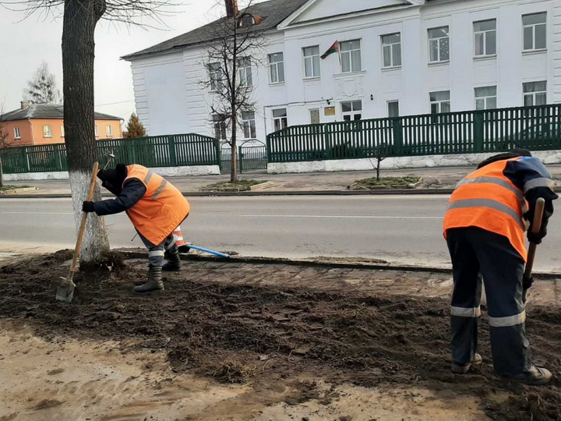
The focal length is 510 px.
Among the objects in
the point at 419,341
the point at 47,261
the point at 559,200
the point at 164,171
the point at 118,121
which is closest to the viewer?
the point at 419,341

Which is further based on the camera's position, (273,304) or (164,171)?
(164,171)

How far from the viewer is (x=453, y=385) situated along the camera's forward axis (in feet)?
10.6

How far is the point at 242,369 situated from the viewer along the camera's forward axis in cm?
358

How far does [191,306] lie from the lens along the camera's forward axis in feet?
16.4

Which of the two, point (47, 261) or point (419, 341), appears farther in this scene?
point (47, 261)

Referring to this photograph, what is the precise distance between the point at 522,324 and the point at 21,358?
373cm

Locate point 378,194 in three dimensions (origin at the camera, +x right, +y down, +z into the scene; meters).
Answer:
(2.82, -0.46, 14.80)

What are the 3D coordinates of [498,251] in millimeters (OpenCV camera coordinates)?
(1290, 242, 3042)

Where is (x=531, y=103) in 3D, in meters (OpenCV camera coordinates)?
(12.65, -5.41, 25.94)

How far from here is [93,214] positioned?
20.3 feet

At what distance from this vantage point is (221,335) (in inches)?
167

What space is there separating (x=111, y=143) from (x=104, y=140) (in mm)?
821

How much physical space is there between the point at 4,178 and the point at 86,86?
92.9ft

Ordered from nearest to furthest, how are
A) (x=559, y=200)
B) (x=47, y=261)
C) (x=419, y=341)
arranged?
(x=419, y=341) < (x=47, y=261) < (x=559, y=200)

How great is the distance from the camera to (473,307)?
3.32m

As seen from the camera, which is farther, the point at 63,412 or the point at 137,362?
the point at 137,362

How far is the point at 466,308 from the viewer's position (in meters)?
3.33

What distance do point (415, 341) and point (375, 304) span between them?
2.72 feet

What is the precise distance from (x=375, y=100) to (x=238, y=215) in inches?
731

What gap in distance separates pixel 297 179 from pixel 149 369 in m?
16.3

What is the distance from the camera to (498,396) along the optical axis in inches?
120

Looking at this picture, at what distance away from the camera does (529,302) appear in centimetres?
464
